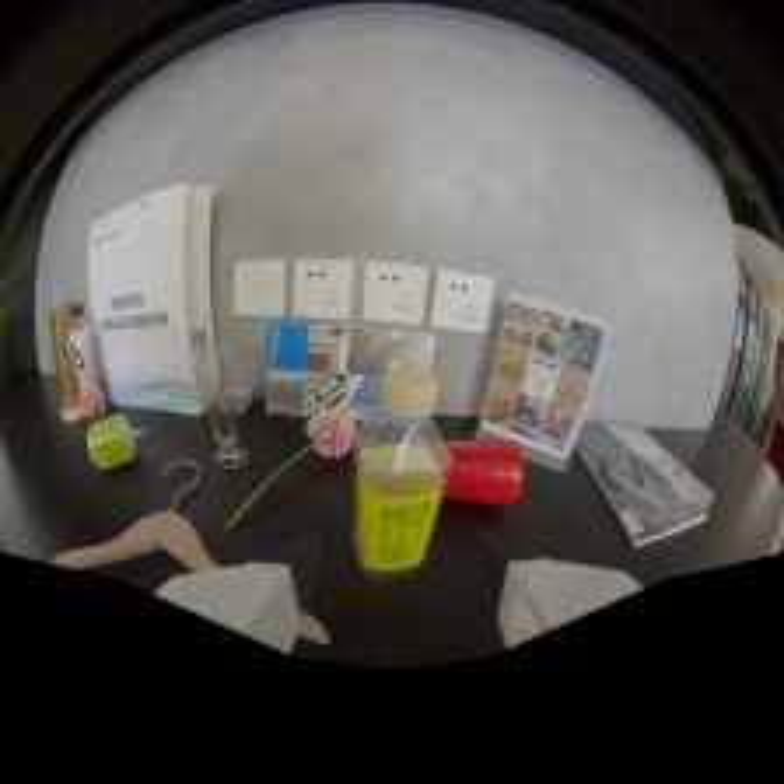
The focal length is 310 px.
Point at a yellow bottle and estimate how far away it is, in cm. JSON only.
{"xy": [400, 460], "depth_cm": 17.1}
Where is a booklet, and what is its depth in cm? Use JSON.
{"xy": [547, 362], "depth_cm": 36.7}
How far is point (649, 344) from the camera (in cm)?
43.9
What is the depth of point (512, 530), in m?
0.278
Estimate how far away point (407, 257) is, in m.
0.395
